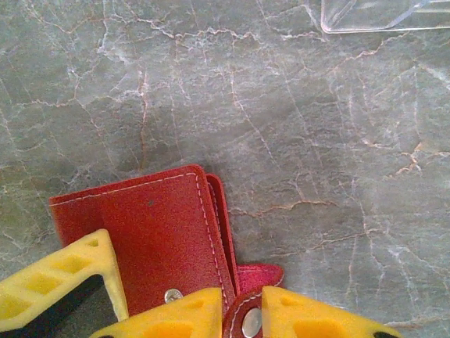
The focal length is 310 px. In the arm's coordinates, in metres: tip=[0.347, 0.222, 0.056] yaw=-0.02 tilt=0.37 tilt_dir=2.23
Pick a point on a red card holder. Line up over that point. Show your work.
Red card holder: pixel (150, 227)
Where the gripper would land: (246, 287)
Offset right in the image ≈ -0.043 m
Offset up in the image ≈ 0.013 m
Image right, in the arm's axes = (cos(yaw), sin(yaw)) = (cos(-0.02), sin(-0.02)) = (1.000, -0.020)
Image up, in the arm's axes = (-sin(yaw), cos(yaw)) = (0.020, 1.000)
Move = offset right × image right + offset up × image up = -0.043 × (1.000, -0.020) + 0.013 × (0.020, 1.000) = (-0.043, 0.014) m
New position = tip + move = (0.347, 0.222) + (-0.043, 0.014) = (0.304, 0.236) m
Length of the move = √((-0.043)² + 0.014²) = 0.045 m
Lined up already (within 0.02 m)? 0.045 ≥ 0.02, so no
